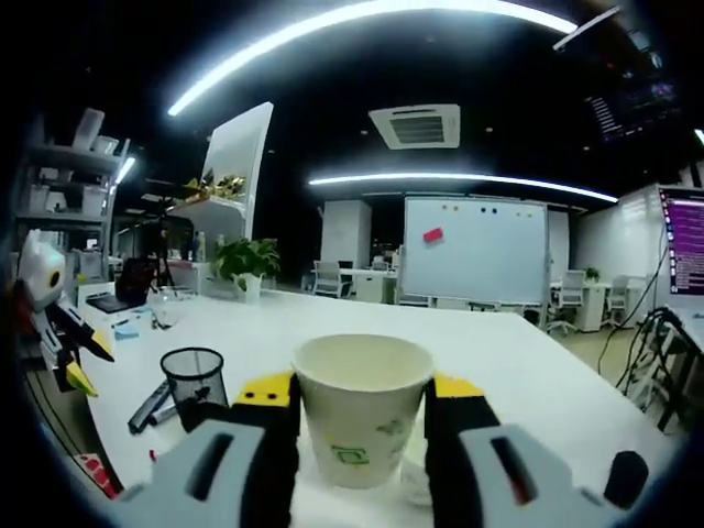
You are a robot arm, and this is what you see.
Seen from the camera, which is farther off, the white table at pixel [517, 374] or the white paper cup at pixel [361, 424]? The white table.
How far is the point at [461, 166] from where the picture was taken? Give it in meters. 3.428 meters.
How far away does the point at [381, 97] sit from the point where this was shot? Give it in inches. 79.9 inches.
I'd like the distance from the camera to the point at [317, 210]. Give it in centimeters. 617.5 centimeters.
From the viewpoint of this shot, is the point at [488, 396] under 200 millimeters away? No.
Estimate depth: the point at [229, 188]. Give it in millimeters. 1197 millimeters.
